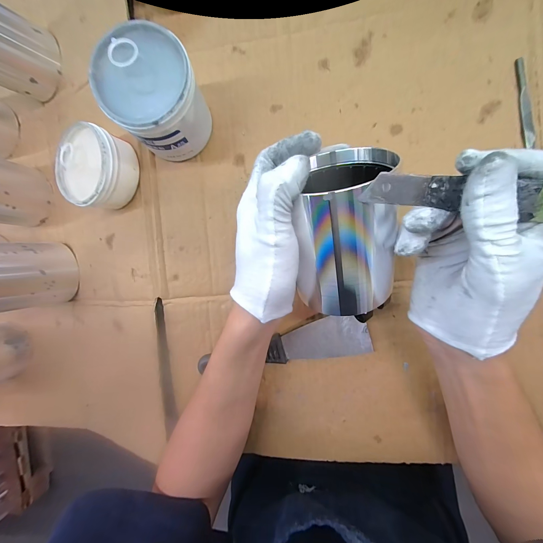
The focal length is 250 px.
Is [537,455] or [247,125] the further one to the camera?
[247,125]

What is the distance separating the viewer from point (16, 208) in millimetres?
354

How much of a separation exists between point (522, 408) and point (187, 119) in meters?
0.36

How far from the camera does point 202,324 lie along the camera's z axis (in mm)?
295

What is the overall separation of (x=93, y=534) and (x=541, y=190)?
401 millimetres

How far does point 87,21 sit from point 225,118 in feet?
0.74

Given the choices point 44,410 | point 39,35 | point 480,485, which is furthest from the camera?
point 44,410

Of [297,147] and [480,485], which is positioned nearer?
[297,147]

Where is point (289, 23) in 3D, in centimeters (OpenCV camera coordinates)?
(1.9, -26.9, 27.5)

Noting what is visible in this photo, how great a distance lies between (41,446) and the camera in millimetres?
1301

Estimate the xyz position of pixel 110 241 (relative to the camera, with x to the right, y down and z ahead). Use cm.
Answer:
(-20.5, -3.8, 32.3)

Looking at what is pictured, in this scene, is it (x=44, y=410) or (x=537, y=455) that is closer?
(x=537, y=455)

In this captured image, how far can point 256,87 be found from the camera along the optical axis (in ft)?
0.93

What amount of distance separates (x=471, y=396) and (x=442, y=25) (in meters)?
0.35

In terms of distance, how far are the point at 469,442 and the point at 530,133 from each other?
29.2 centimetres

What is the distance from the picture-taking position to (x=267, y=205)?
0.496 feet

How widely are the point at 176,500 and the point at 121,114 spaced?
1.145 feet

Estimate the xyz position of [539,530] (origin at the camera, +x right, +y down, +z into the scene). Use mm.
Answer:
(225, 217, 212)

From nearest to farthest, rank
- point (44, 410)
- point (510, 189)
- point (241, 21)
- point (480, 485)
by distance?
point (510, 189) → point (480, 485) → point (241, 21) → point (44, 410)

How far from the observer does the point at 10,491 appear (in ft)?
3.90

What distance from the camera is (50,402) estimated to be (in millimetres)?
417

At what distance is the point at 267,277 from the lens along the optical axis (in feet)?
0.57

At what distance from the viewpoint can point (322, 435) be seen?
0.29 meters
